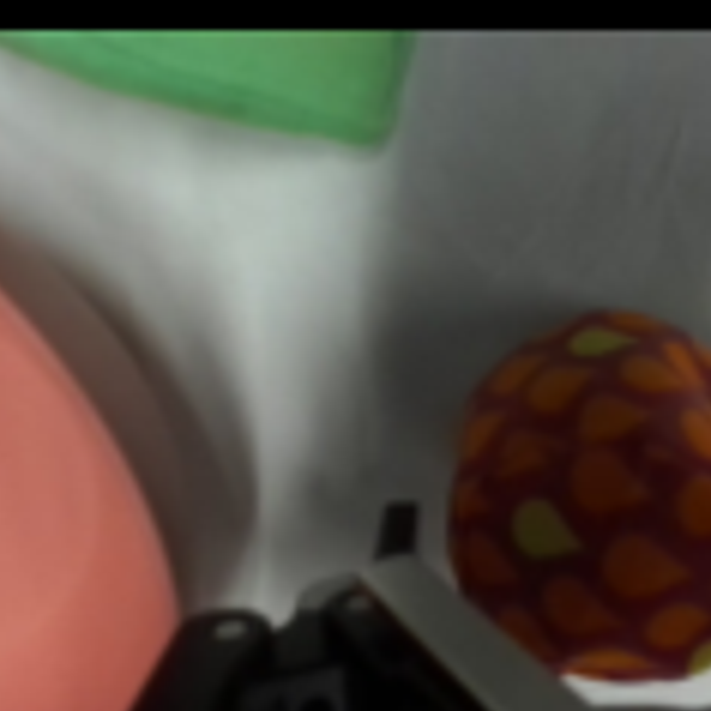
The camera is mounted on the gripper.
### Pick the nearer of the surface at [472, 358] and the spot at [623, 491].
the spot at [623, 491]

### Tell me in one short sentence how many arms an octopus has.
An octopus has eight arms.

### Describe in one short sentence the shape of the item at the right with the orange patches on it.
It is rounded, like a ball.

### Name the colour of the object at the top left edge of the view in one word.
Green

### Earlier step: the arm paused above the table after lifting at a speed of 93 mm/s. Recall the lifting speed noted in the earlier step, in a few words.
93 mm/s

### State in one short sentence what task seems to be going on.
The gripper seems to be working among colourful objects, perhaps to pick one up.

